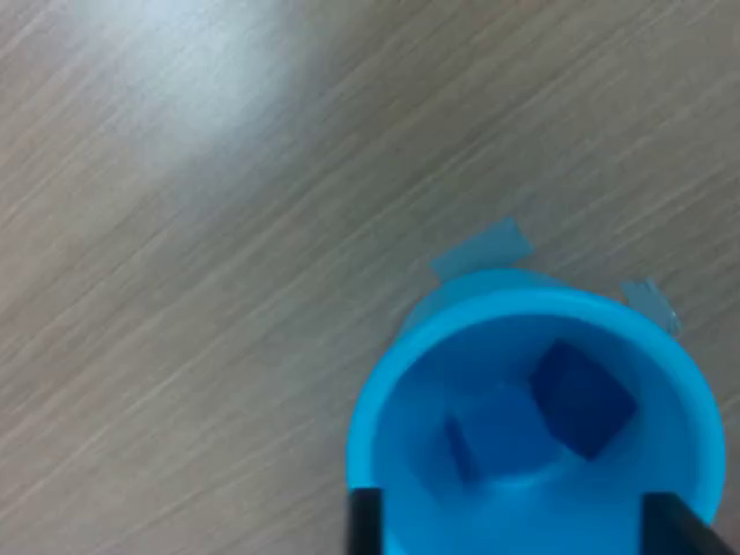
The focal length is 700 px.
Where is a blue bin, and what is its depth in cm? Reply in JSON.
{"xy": [474, 340], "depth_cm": 25.4}
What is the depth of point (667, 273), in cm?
25.1
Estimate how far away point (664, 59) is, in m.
0.237
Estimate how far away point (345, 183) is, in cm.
25.3
